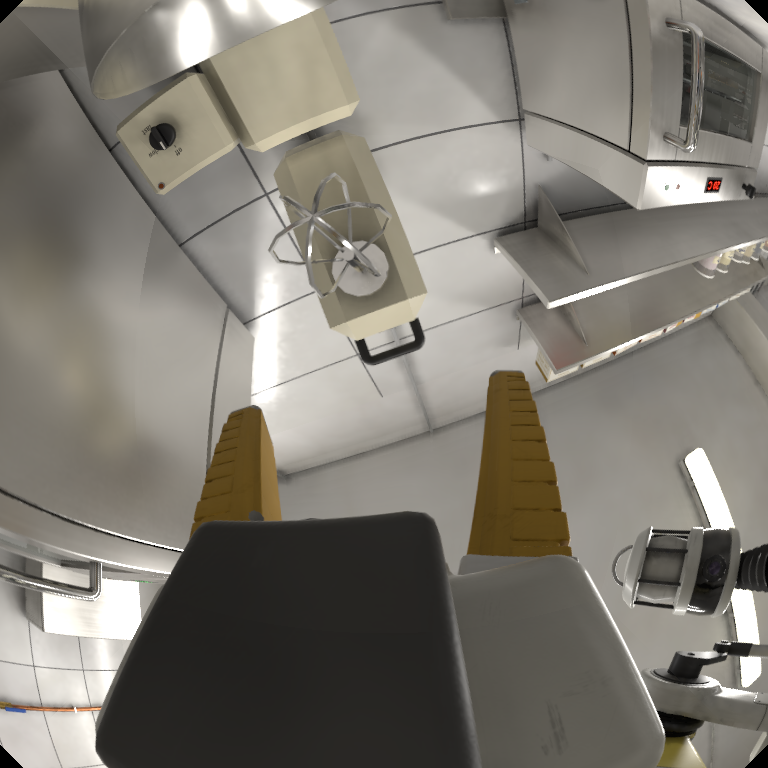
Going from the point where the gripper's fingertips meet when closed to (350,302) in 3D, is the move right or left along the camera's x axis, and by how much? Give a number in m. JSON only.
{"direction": "left", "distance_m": 0.046}

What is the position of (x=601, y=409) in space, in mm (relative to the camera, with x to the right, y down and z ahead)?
(1158, 136, 1413)

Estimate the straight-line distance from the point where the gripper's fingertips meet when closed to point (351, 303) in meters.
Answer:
0.332

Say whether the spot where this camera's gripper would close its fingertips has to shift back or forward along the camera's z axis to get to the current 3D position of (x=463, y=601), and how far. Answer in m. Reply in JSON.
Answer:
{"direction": "back", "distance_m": 0.129}

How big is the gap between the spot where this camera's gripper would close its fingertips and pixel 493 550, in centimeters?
11.5

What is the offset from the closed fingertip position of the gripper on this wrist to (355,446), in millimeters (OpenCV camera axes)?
(-143, 308, 1447)

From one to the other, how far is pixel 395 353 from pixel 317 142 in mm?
392

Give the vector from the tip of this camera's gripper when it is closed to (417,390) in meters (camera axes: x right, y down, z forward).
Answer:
(0.138, 0.011, 1.096)

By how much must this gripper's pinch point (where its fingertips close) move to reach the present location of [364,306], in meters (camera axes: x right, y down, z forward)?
(-0.025, -0.132, 0.300)

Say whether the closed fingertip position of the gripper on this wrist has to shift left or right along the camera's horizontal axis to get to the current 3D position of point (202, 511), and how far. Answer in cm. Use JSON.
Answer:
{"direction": "left", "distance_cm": 5.1}

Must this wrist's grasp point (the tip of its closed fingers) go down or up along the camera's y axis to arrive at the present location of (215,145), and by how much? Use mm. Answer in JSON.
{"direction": "up", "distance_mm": 327}

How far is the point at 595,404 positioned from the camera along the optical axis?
1.438 metres

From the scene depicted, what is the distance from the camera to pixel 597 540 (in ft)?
3.624

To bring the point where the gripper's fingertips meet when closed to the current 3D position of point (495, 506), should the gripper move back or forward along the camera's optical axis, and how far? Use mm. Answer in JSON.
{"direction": "back", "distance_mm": 97}

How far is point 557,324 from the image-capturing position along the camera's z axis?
0.939 m

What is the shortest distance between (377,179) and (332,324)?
0.253 metres

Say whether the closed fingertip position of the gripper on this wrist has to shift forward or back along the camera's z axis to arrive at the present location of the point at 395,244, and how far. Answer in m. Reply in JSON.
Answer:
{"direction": "forward", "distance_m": 0.287}

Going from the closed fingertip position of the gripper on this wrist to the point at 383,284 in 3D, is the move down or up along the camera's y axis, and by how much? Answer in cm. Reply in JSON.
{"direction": "up", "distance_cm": 16.1}

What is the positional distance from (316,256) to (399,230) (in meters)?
0.137

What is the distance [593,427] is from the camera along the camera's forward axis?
1.383 m
